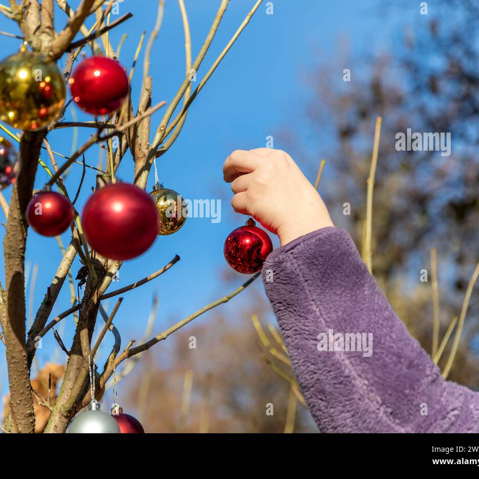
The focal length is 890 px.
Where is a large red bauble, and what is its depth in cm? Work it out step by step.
Pixel: (120, 221)
Opposite edges: (97, 189), (141, 253)
Size in pixels = √((141 − 97)² + (253 − 189)²) = 78 px
Actual size ≈ 6.1 cm
Depth = focal length × actual size / size in pixels = 890 × 6.1 / 78 = 69.6 cm
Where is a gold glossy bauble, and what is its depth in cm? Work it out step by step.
Pixel: (26, 90)
Opposite edges: (6, 57), (46, 126)
Size in pixels = √((46 − 6)² + (126 − 57)²) = 80 px
Actual size ≈ 6.3 cm
Depth = focal length × actual size / size in pixels = 890 × 6.3 / 80 = 70.1 cm
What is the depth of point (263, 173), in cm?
81.6
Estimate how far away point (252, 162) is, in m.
0.826
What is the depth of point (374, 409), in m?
0.734
